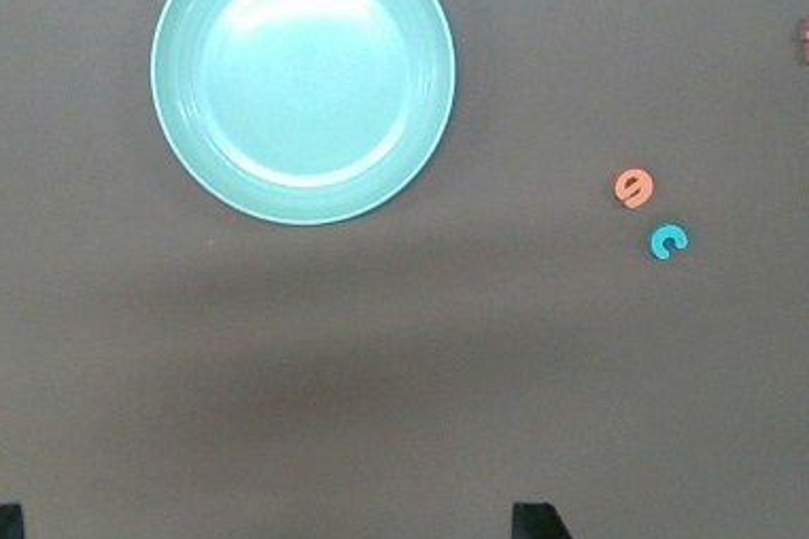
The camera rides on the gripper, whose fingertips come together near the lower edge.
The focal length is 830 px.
- How far the fingers are from the plate at <304, 43>? Round it. Say it as you would aloud.
- forty-two centimetres
